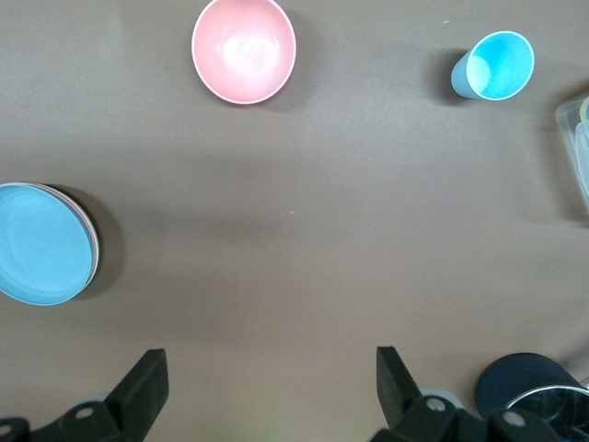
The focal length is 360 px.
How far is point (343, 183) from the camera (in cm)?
54.7
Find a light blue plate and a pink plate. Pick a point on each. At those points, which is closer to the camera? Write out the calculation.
Light blue plate: pixel (48, 260), depth: about 59.0 cm
Pink plate: pixel (244, 43), depth: about 49.2 cm
Depths: 49.2 < 59.0
Closer: pink plate
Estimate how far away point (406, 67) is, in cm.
50.1
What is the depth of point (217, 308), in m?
0.613
